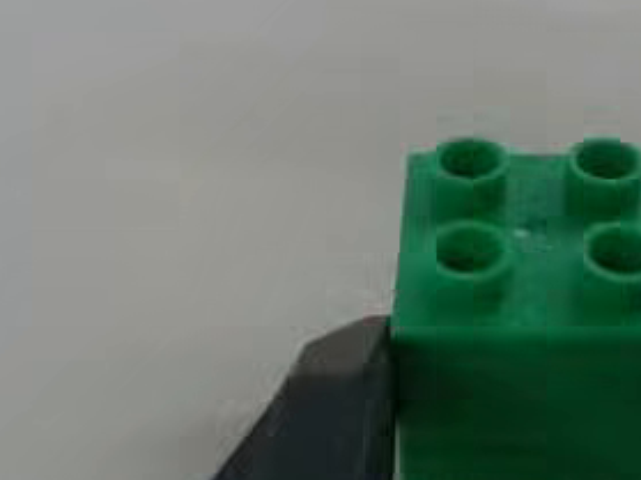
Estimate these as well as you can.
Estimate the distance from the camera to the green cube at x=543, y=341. about 8.8 centimetres
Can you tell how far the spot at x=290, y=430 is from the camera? about 7.3 centimetres
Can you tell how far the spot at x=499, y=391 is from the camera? about 9.4 centimetres
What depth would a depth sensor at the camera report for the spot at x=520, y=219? about 10.2 centimetres
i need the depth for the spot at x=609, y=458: about 9.8 centimetres
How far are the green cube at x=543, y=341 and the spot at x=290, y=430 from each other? about 2.9 centimetres
